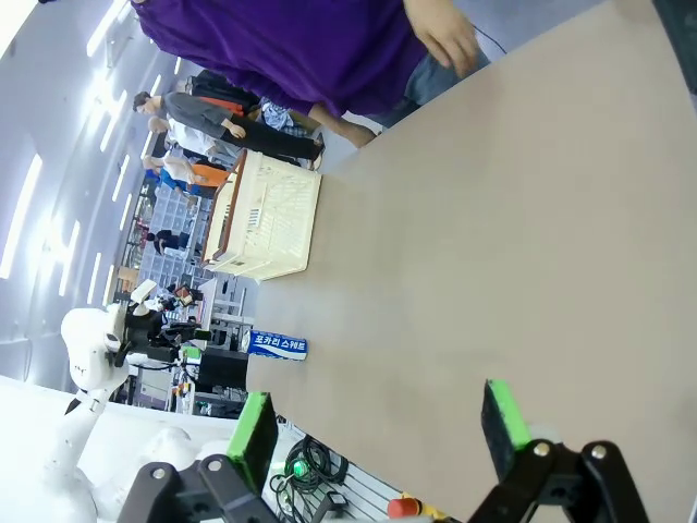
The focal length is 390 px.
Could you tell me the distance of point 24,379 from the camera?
3160mm

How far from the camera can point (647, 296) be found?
0.27 m

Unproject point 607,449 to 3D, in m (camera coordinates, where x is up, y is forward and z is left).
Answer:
(-0.050, 0.084, -0.072)

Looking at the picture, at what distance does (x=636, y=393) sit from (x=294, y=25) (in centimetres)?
73.0

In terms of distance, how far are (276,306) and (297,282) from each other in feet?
0.47

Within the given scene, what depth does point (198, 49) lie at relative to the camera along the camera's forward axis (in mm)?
652

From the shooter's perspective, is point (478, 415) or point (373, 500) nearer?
point (478, 415)

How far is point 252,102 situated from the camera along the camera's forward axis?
152.33 inches

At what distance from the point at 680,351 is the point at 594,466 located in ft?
0.82

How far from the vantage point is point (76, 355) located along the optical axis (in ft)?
2.24

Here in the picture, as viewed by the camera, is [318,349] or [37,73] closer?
[318,349]

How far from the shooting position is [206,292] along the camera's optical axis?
136.55 inches

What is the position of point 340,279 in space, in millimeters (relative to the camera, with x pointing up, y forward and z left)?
(-19, 763, 18)

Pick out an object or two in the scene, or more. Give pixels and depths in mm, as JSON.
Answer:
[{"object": "can", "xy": [279, 345], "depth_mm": 821}, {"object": "basket", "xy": [266, 213], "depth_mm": 881}]

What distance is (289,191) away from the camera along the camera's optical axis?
91.3 centimetres

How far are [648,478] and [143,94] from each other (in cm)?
389.6

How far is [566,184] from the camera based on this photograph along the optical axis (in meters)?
0.36

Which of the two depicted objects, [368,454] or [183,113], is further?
[183,113]
